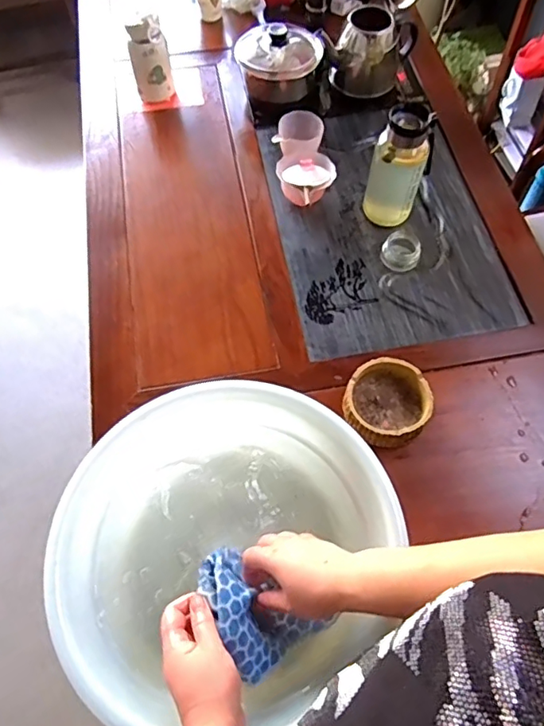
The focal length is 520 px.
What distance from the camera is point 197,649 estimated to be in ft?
1.568

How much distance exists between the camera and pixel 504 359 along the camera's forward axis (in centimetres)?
80.0

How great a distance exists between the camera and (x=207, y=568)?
1.826 feet

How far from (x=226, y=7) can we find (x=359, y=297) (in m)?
0.789

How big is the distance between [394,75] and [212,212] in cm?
47.4

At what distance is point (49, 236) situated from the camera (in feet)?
5.944

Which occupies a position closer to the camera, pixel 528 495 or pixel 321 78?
pixel 528 495

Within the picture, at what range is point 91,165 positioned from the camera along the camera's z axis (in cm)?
99.4

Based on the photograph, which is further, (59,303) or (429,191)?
(59,303)

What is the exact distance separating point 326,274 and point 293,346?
0.156 meters

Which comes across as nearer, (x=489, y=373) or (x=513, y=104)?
(x=489, y=373)

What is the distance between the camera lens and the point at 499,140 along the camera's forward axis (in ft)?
5.543

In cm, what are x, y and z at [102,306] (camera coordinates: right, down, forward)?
(-27.5, -9.3, 85.4)

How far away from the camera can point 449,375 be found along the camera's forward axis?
0.781 meters

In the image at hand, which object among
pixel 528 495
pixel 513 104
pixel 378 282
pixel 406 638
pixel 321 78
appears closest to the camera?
pixel 406 638

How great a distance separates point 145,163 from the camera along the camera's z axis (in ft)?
3.253

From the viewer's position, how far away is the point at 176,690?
1.522 ft

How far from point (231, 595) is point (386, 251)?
59.8 centimetres

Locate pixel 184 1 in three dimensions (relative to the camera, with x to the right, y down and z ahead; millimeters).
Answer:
(-201, -826, 1201)

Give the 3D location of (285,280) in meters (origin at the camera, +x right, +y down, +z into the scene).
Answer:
(0.023, -0.138, 0.881)

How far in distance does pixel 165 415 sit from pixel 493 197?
702mm

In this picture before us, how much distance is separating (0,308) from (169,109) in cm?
96.8

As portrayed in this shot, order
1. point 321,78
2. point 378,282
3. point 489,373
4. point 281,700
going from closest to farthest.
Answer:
point 281,700
point 489,373
point 378,282
point 321,78
